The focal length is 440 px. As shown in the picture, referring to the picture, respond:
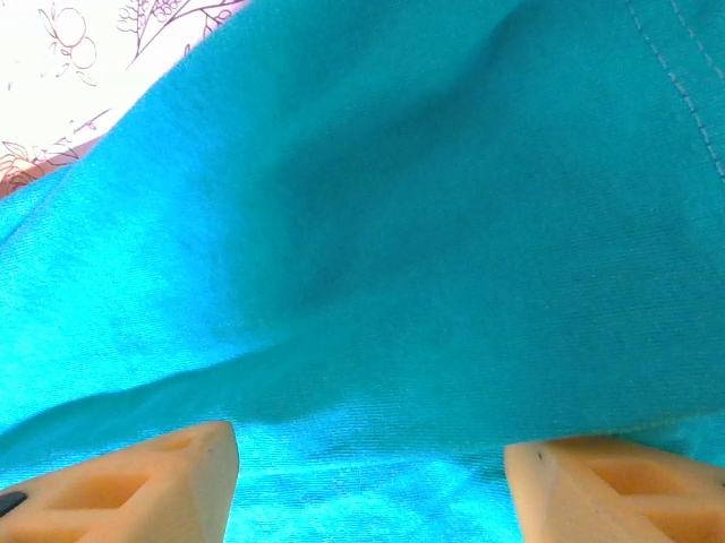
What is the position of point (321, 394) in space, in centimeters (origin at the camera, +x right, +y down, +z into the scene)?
(-1.0, 2.7, 9.6)

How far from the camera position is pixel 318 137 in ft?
0.311

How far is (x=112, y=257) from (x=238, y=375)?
44 millimetres

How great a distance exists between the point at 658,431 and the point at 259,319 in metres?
0.085

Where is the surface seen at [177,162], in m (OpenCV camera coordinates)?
(-0.043, -0.025, 0.100)

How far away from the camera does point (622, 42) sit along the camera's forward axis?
80 millimetres

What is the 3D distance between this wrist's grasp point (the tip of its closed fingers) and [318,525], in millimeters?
37

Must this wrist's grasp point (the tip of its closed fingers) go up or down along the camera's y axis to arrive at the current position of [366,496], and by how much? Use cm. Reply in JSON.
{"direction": "down", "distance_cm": 1.9}

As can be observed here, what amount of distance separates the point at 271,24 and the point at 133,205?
53 mm

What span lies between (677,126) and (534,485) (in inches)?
2.76

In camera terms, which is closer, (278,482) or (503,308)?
(503,308)

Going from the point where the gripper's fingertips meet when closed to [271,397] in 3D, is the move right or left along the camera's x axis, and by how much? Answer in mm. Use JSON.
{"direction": "left", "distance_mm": 22}

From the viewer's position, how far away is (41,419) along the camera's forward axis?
12.7cm

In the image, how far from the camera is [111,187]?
104 mm

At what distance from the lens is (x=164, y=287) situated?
0.111 meters

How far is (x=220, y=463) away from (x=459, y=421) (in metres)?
0.047

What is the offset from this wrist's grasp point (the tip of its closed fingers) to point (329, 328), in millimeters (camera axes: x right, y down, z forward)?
(-9, -23, 7)

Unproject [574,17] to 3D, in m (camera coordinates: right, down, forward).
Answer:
(0.038, -0.047, 0.080)

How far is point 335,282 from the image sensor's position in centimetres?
10.1

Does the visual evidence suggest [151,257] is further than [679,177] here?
Yes

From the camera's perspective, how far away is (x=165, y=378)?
116 mm

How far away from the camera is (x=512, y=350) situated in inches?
3.39

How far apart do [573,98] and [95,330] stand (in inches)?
4.98

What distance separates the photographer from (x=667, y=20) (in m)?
0.077

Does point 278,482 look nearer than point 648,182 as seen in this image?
No
